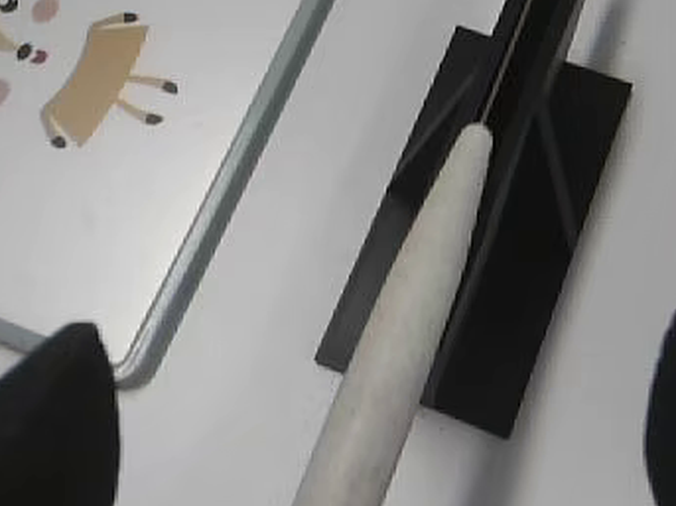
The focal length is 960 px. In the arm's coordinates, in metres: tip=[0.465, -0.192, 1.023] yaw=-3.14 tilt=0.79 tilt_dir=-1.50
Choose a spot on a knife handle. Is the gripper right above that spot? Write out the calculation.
Knife handle: pixel (393, 349)
Going straight down, the gripper lands at: (424, 500)
Gap right in the picture ≈ -0.003 m
Gap up in the picture ≈ 0.026 m
Picture right, in the arm's axes = (cos(yaw), sin(yaw)) = (cos(-3.14), sin(-3.14)) = (-1.000, -0.002)
Picture up, in the arm's axes = (-sin(yaw), cos(yaw)) = (0.002, -1.000)
Move = gap right × picture right + gap up × picture up = -0.003 × (-1.000, -0.002) + 0.026 × (0.002, -1.000) = (0.003, -0.026) m
Goal = tip + move = (0.465, -0.192) + (0.003, -0.026) = (0.468, -0.218) m
Length of the move = √(0.003² + (-0.026)²) = 0.026 m
Lined up (within 0.02 m)? 0.026 ≥ 0.02, so no
